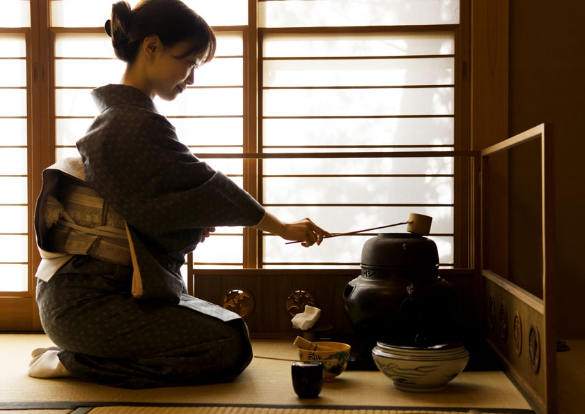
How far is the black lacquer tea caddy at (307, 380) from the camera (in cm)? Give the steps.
Opposite edges: (307, 362), (307, 399)
Real size ≈ 12.2 cm
Size in the image = 399 − 362 = 37 px
Focal length ≈ 600 px
Distance = focal length × real size / size in the image = 600 × 12.2 / 37 = 197.8 cm
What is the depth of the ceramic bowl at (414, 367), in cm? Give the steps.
Opposite edges: (372, 357), (468, 361)
Real size ≈ 32.3 cm
Size in the image = √((468 − 372)² + (361 − 357)²) = 96 px
Distance = focal length × real size / size in the image = 600 × 32.3 / 96 = 201.9 cm
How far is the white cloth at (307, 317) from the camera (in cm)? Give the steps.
Opposite edges: (317, 307), (296, 328)
Real size ≈ 13.2 cm
Size in the image = √((317 − 296)² + (328 − 307)²) = 30 px
Distance = focal length × real size / size in the image = 600 × 13.2 / 30 = 264.0 cm
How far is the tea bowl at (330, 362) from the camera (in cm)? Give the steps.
Opposite edges: (298, 352), (350, 352)
Real size ≈ 19.0 cm
Size in the image = 350 − 298 = 52 px
Distance = focal length × real size / size in the image = 600 × 19.0 / 52 = 219.2 cm
